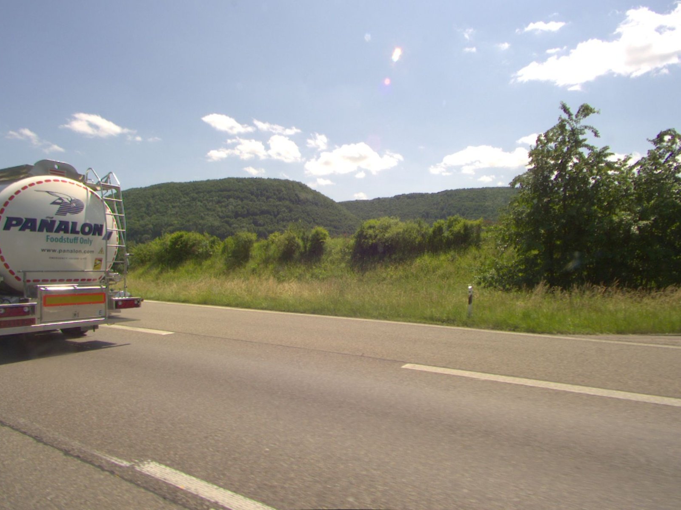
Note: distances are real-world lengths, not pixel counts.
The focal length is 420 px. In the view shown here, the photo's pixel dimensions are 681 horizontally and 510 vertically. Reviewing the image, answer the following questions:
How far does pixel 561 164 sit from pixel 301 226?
76.5 ft

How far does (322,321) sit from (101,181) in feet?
21.3

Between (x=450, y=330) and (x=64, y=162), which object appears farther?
(x=450, y=330)

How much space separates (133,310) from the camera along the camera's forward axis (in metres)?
8.16

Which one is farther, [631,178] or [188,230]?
[188,230]

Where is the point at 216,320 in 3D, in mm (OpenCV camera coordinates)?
(-3568, 1822, 12064)

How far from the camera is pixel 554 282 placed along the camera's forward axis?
18269 mm

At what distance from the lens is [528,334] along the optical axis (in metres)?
10.0

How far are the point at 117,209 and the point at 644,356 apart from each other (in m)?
10.3

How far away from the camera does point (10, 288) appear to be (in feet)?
24.9

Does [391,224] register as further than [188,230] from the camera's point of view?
No

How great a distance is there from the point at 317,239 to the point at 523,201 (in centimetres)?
1862

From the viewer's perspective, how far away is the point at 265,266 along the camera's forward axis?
36085mm

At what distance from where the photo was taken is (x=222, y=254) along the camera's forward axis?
4151cm

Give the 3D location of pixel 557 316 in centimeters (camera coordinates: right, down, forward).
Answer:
(597, 164, 1141)

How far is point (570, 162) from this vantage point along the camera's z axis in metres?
18.3

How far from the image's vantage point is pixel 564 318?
11.0 metres

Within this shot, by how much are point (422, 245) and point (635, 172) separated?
15.3 m

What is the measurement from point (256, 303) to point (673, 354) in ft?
41.8

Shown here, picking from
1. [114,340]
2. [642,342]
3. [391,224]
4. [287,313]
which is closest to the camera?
[114,340]

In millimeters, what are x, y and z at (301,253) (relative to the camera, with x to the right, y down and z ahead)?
(-3282, -128, 35437)

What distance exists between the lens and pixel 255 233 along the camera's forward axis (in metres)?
41.7

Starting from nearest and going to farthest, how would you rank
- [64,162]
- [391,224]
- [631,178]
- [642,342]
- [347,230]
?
[64,162] → [642,342] → [631,178] → [391,224] → [347,230]
